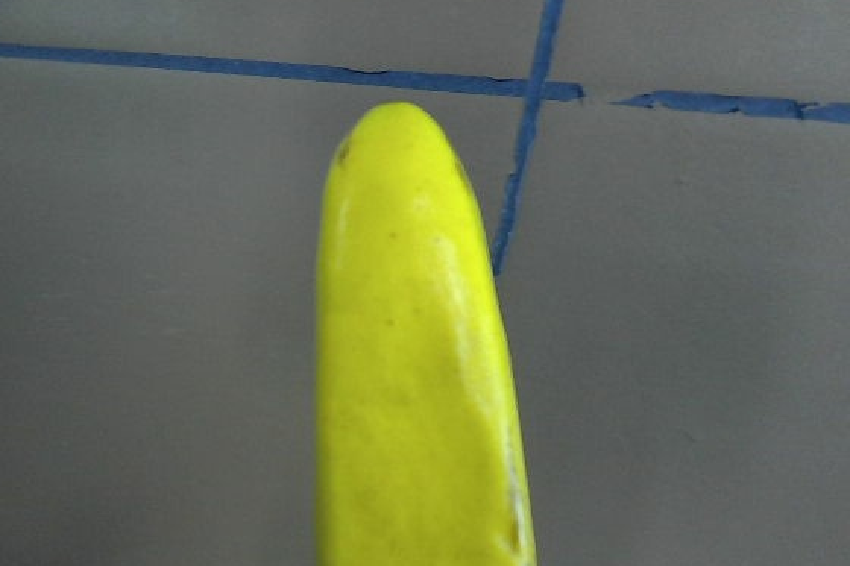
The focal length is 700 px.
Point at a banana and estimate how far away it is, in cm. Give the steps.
Pixel: (427, 551)
Edges: (318, 418), (515, 407)
Size in pixels = sqrt((515 - 318)^2 + (418 - 407)^2) = 197 px
Physical size: about 3.3 cm
Depth = focal length * physical size / size in pixels = 700 * 3.3 / 197 = 11.7 cm
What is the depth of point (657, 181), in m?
0.352
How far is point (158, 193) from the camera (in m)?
0.441
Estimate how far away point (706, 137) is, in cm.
34.8
